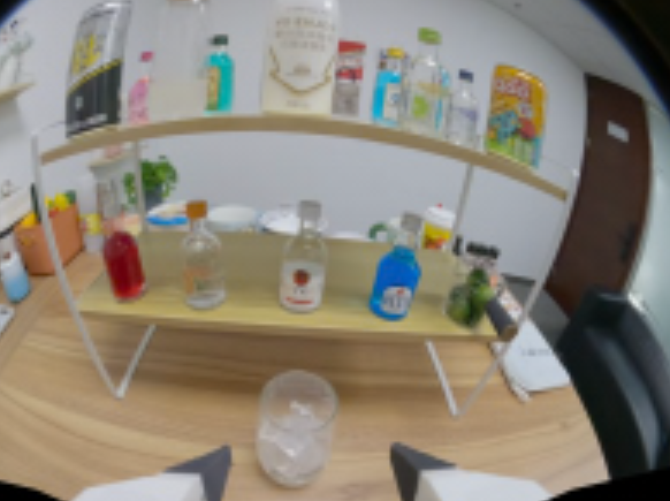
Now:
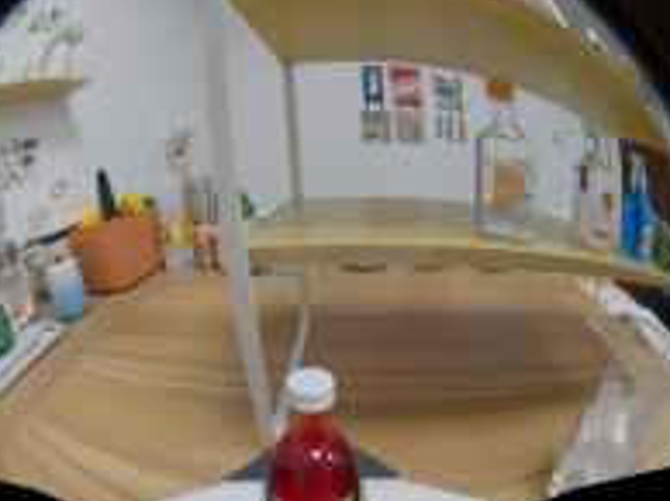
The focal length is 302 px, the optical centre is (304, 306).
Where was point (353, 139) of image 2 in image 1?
hidden
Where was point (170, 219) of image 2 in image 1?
[87, 213]
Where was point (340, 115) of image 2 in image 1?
hidden
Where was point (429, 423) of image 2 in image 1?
[206, 393]
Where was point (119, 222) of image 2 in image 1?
[49, 222]
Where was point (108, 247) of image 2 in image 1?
[42, 242]
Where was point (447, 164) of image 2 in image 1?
hidden
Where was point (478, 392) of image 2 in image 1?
[251, 377]
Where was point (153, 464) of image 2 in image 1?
[64, 405]
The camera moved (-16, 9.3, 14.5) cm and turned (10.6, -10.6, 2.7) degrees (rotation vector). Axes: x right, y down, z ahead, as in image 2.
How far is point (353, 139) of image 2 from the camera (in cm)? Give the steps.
In image 1: hidden, so can't triangulate
Depth ≈ 166.6 cm
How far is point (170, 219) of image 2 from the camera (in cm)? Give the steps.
In image 1: (87, 213)
Lens distortion: too large to triangulate
Depth ≈ 57.8 cm
